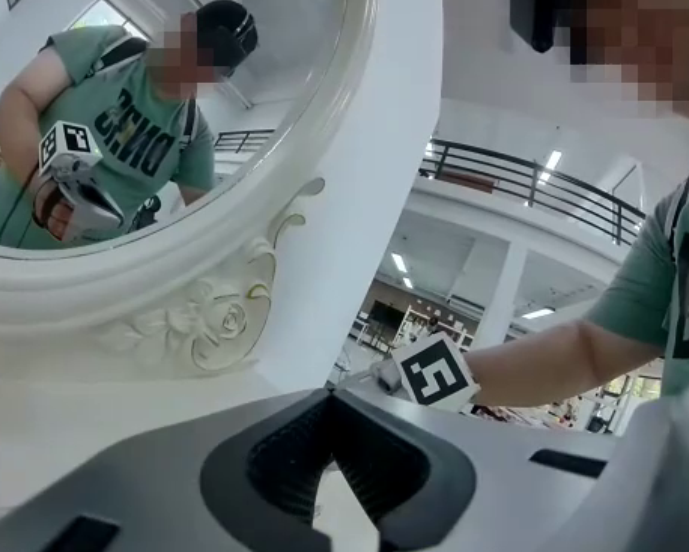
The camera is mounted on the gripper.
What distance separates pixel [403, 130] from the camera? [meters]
0.570m
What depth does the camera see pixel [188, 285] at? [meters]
0.200m
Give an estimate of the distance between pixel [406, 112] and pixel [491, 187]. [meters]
3.042m
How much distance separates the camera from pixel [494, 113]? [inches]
127.6in
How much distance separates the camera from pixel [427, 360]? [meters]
0.214m
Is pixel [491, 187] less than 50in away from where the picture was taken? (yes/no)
no
